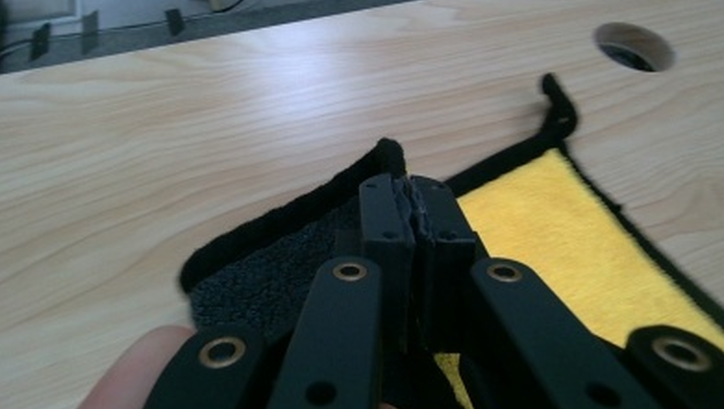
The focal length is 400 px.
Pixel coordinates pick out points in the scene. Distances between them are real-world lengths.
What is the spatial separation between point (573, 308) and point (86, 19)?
4.993 feet

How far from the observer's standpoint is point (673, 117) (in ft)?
0.719

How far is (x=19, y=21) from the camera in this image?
117.7 centimetres

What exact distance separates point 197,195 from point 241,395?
0.453ft

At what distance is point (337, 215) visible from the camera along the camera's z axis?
0.569 ft

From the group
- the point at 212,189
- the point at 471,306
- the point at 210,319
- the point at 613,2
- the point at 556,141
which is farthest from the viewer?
the point at 613,2

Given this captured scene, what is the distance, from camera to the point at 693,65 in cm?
24.6

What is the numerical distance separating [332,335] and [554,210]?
153 mm

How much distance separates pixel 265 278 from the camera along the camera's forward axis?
0.503 feet

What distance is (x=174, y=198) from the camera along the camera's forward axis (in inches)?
6.79

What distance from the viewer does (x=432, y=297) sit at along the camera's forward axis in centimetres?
8.3

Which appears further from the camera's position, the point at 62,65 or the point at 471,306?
the point at 62,65

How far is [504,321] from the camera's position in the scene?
0.063 meters

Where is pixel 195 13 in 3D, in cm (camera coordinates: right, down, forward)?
(-52.3, -59.9, 125.2)

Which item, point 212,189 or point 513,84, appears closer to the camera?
point 212,189

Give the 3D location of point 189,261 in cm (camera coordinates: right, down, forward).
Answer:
(-6.7, 2.3, 15.7)

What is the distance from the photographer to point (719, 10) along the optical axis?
0.281m

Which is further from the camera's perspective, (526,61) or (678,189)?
(526,61)

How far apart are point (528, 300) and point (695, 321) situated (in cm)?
14.0

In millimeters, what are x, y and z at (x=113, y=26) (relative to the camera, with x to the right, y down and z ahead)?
(-745, -534, 1195)

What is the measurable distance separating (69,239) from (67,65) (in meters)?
0.111

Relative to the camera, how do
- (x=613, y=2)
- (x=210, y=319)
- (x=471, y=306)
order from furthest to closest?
1. (x=613, y=2)
2. (x=210, y=319)
3. (x=471, y=306)

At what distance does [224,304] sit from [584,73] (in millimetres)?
232
